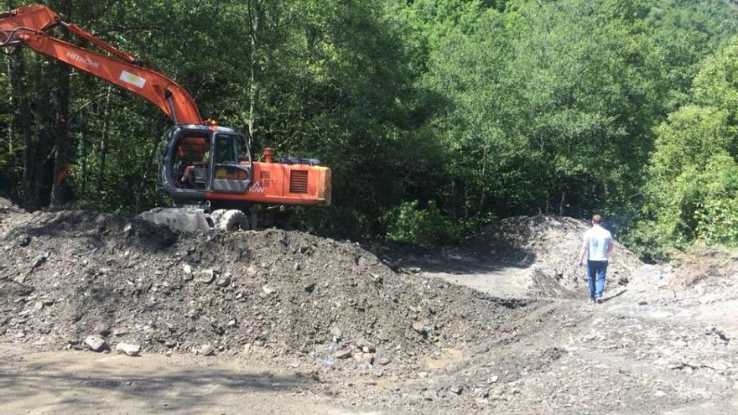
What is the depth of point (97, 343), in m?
8.523
